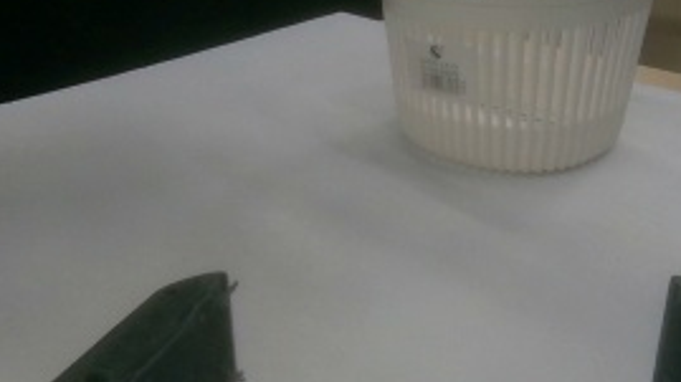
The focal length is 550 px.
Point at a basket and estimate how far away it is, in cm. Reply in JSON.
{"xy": [515, 34], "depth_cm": 28.0}
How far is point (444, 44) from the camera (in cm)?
29.5
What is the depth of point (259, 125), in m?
0.39
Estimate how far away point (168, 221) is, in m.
0.30
